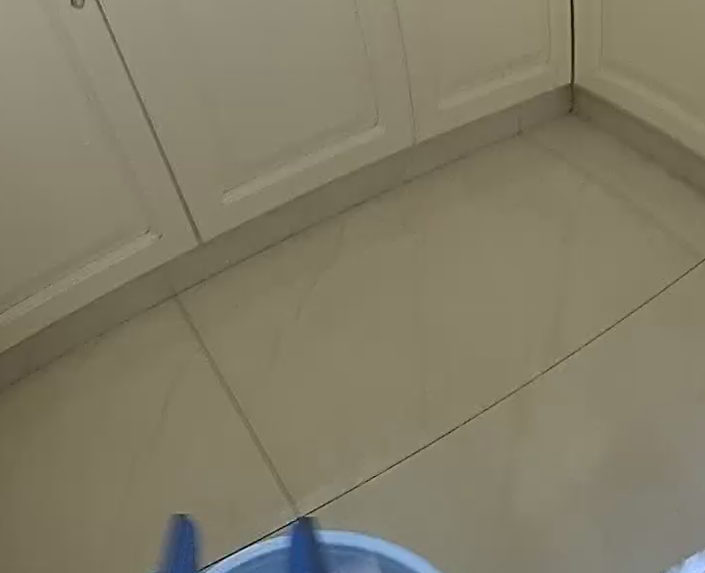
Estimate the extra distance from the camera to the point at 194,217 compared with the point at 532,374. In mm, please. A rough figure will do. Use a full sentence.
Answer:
The additional distance from the camera to the point at 194,217, beyond the point at 532,374, is 134mm.
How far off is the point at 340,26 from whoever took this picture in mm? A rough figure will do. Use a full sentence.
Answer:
In camera coordinates, the point at 340,26 has a depth of 886mm.
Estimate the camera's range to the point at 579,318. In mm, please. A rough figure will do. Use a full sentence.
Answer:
The distance from the camera to the point at 579,318 is 873mm.
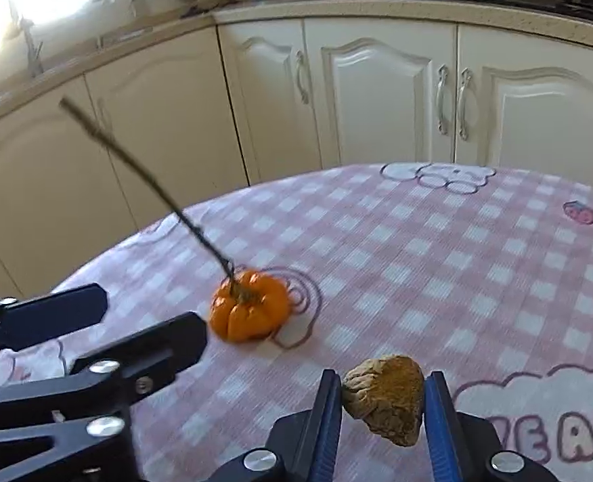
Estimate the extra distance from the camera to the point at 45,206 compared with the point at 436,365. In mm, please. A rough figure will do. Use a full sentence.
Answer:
The additional distance from the camera to the point at 45,206, beyond the point at 436,365, is 872mm.
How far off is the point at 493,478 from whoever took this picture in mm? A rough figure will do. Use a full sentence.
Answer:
In camera coordinates, the point at 493,478 has a depth of 64mm.
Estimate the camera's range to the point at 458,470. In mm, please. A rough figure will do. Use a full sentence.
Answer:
The distance from the camera to the point at 458,470 is 69mm.
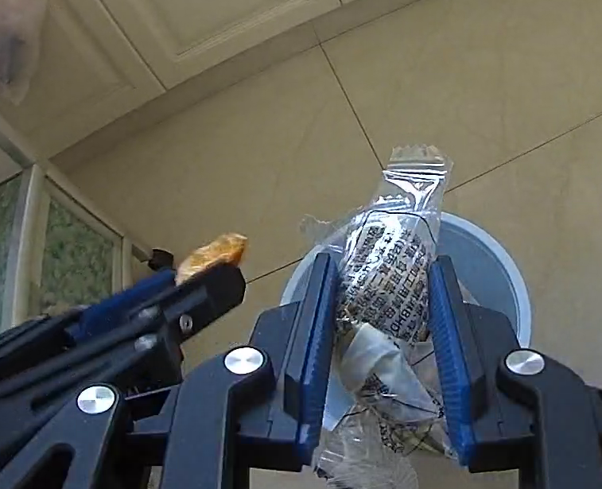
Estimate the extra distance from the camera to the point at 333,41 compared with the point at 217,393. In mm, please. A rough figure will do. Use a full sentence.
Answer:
The additional distance from the camera to the point at 333,41, beyond the point at 217,393, is 967mm.
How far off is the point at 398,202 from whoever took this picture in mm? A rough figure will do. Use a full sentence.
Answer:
In camera coordinates, the point at 398,202 has a depth of 134mm.
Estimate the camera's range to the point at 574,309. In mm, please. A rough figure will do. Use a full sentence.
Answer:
The distance from the camera to the point at 574,309 is 628mm.
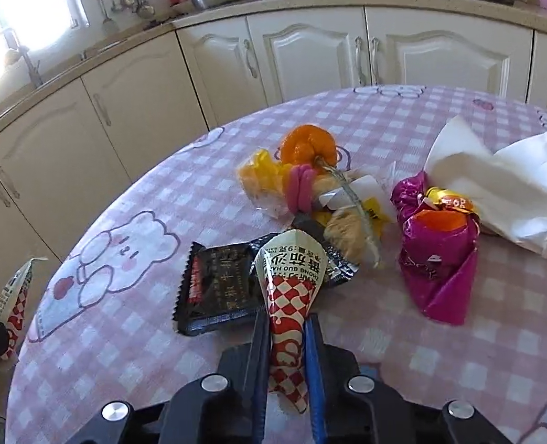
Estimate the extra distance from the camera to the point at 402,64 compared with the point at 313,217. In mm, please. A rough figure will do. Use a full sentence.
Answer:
The additional distance from the camera to the point at 402,64, beyond the point at 313,217, is 511mm.
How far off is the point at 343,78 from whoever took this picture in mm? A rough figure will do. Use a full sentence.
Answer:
In camera coordinates, the point at 343,78 has a depth of 840mm.
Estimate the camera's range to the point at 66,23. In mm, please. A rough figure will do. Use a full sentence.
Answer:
The distance from the camera to the point at 66,23 is 1269mm.
